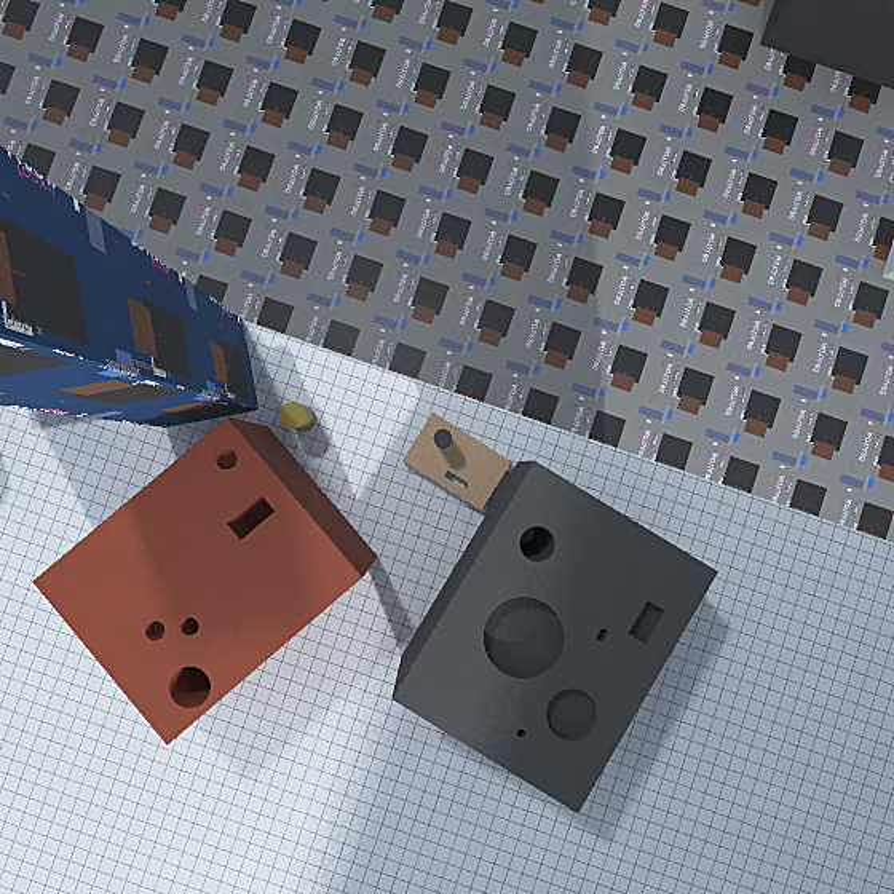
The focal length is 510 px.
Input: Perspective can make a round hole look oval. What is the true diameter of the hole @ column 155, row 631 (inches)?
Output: 0.5 inches
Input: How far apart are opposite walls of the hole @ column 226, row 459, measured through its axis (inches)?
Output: 0.5 inches
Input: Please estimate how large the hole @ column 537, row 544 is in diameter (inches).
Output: 0.8 inches
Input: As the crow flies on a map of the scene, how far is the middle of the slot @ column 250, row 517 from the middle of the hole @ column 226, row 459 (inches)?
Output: 1.5 inches
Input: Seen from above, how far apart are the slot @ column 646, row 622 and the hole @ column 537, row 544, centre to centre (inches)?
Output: 3.1 inches
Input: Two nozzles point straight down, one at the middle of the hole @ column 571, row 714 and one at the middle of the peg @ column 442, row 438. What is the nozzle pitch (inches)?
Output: 7.1 inches
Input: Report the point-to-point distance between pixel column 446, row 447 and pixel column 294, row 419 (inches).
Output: 4.2 inches
